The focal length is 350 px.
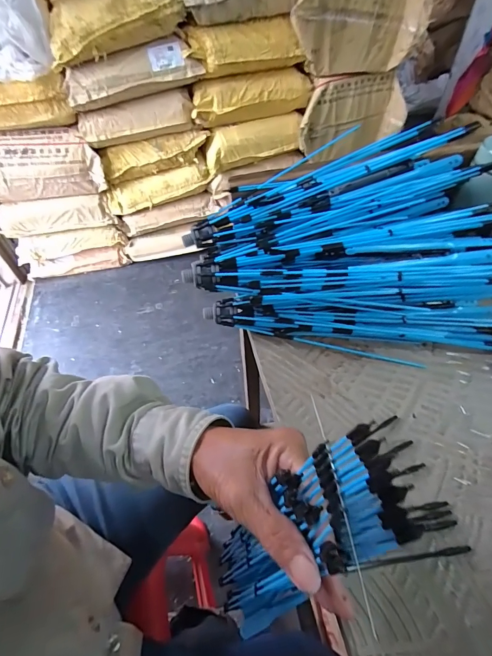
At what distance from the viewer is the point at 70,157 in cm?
112.9

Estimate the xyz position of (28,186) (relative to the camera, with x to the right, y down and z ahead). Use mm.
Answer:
(-754, -493, 1147)

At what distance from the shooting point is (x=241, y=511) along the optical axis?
210 mm

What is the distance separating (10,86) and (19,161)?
21.9cm

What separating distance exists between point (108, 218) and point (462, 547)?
1.399 metres

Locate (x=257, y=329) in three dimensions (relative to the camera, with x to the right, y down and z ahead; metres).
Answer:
(0.012, 0.000, 0.378)

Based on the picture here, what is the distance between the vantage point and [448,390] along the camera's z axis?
347 mm

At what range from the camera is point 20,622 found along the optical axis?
0.230 metres

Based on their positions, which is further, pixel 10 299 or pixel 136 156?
pixel 10 299

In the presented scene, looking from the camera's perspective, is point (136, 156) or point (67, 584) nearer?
point (67, 584)

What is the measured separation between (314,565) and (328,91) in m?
1.370

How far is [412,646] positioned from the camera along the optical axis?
24.3cm

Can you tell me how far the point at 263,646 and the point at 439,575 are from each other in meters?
0.298

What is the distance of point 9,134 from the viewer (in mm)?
1046

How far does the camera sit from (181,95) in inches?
42.95

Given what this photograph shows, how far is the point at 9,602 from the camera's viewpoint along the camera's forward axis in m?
0.231

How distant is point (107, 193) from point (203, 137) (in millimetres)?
414

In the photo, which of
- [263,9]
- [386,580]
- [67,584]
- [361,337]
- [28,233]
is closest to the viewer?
[386,580]

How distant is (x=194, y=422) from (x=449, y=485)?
0.213m

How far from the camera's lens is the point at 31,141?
1.079m

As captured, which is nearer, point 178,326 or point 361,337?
point 361,337

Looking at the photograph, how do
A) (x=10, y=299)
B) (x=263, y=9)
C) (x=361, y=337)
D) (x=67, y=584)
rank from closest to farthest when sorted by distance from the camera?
(x=67, y=584) < (x=361, y=337) < (x=263, y=9) < (x=10, y=299)

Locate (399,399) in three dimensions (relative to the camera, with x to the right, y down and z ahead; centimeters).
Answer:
(14.6, 6.7, 34.1)
